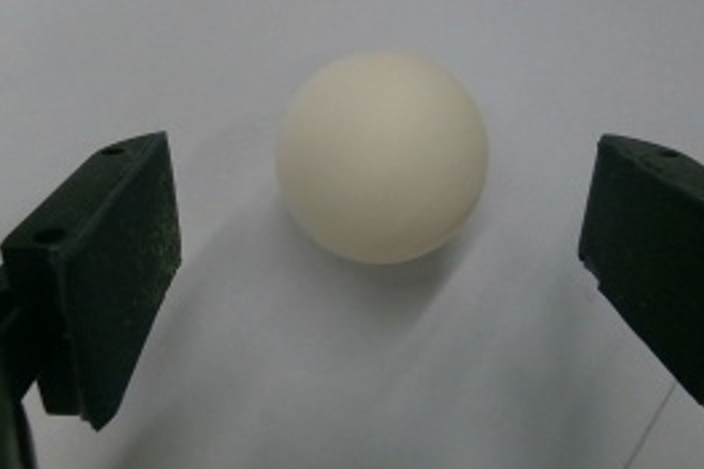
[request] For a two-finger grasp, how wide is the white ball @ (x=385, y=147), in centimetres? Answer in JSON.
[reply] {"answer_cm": 3.7}
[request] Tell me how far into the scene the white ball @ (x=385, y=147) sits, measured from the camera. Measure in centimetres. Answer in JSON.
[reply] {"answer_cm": 9.5}
